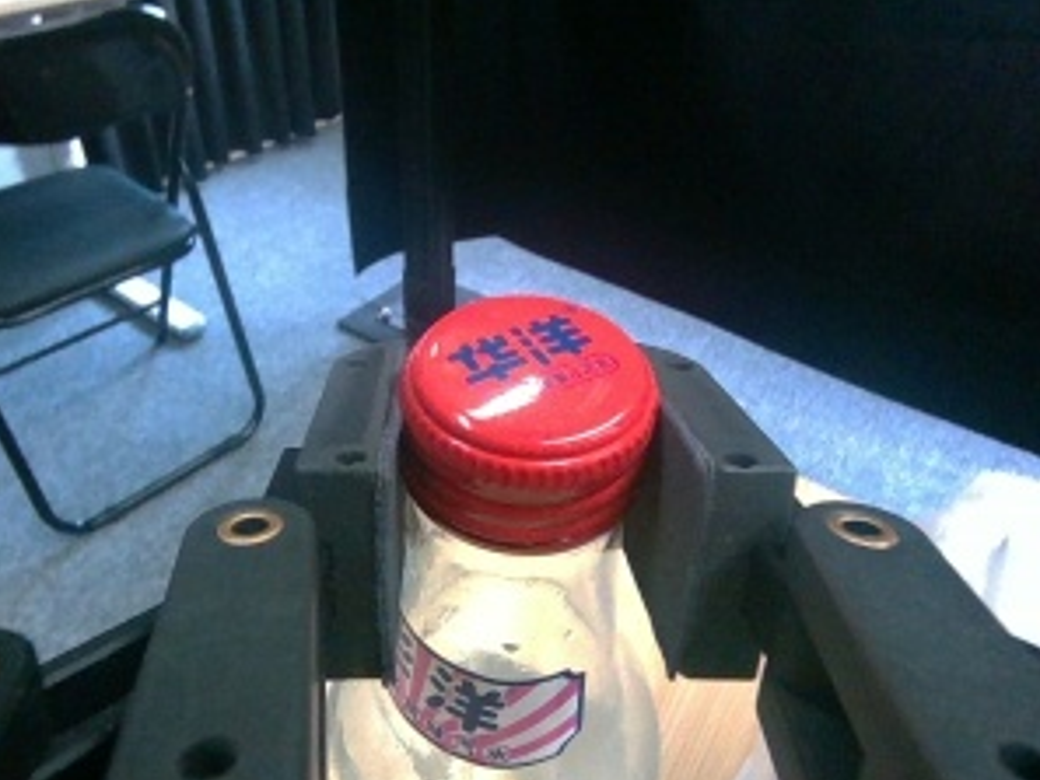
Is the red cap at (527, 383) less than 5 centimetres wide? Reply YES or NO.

YES

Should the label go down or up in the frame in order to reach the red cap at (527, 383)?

up

